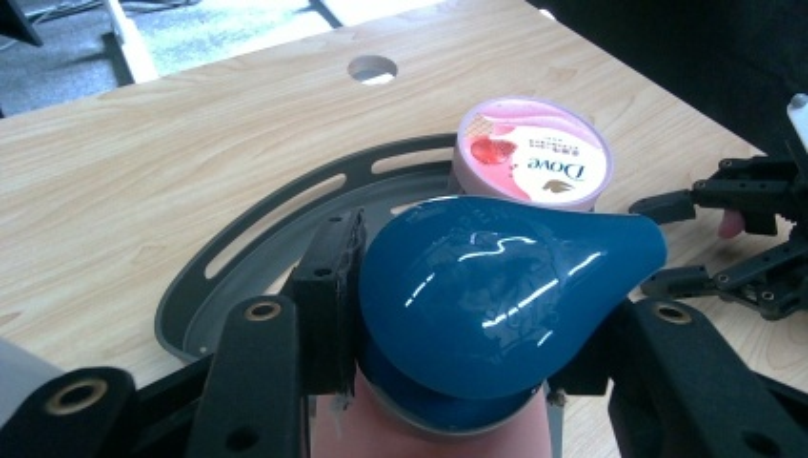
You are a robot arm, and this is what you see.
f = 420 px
Input: Please report the distance between the lens and the shiny blue drop-shaped lid at [496, 287]. In inches, please.
Output: Around 3 inches.
Input: Jaw opening for the shiny blue drop-shaped lid at [496, 287], in inches?
Output: Just about 2 inches.
